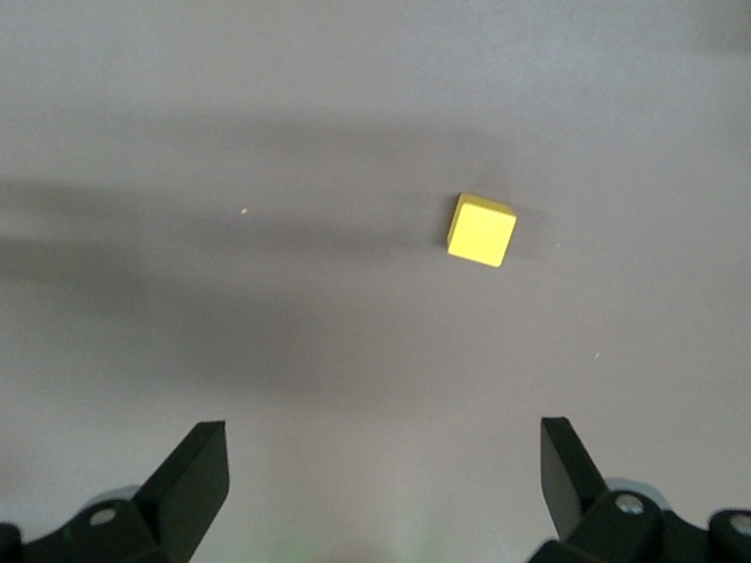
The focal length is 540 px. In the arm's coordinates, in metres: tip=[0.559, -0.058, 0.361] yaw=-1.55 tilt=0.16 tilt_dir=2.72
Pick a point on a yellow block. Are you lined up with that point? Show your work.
Yellow block: pixel (481, 226)
Spot straight below the gripper: (430, 198)
Gap right in the picture ≈ 0.047 m
Gap up in the picture ≈ -0.016 m
Picture right, in the arm's axes = (cos(yaw), sin(yaw)) = (cos(-1.55), sin(-1.55)) = (0.021, -1.000)
Picture up, in the arm's axes = (-sin(yaw), cos(yaw)) = (1.000, 0.021)
Move = gap right × picture right + gap up × picture up = 0.047 × (0.021, -1.000) + (-0.016) × (1.000, 0.021) = (-0.015, -0.047) m
Goal = tip + move = (0.559, -0.058) + (-0.015, -0.047) = (0.544, -0.105) m
Distance to move = √((-0.015)² + (-0.047)²) = 0.049 m
Lined up (within 0.02 m)? 0.049 ≥ 0.02, so no
